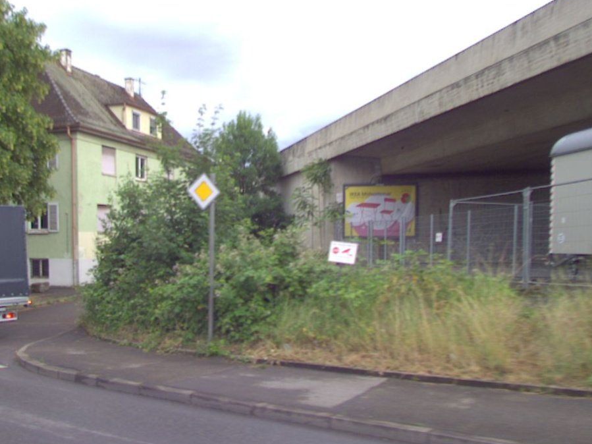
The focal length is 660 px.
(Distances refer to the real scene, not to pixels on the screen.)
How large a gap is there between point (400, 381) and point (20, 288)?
1107 cm

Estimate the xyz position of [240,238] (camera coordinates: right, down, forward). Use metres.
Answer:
(-1.01, 0.30, 11.84)

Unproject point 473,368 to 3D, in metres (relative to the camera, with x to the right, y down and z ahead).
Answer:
(2.02, 1.65, 7.89)

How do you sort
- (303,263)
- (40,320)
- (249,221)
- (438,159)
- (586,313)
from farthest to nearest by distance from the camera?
(438,159) > (40,320) > (249,221) > (303,263) > (586,313)

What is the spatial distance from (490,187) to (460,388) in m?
29.4

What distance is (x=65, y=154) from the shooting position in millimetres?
29831

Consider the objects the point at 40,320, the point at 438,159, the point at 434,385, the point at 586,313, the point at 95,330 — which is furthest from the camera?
the point at 438,159

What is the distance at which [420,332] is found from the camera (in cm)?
862

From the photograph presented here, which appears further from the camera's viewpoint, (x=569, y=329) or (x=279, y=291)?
(x=279, y=291)

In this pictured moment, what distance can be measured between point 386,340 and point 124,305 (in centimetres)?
623

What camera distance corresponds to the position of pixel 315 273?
11.0 m

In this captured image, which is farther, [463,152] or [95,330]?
[463,152]

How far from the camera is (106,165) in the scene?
106 ft

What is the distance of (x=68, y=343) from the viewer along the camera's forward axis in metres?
14.4

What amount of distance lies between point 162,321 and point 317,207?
25644 millimetres

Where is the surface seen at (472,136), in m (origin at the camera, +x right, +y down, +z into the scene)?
(6.78, -3.20, 27.66)

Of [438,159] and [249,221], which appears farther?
[438,159]

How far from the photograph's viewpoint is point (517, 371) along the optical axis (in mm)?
7683

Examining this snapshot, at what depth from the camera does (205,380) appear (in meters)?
8.47

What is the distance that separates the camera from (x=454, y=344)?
8281 millimetres

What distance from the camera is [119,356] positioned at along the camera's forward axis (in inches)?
436

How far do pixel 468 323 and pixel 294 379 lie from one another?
7.52 ft

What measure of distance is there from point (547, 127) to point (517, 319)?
53.2 ft
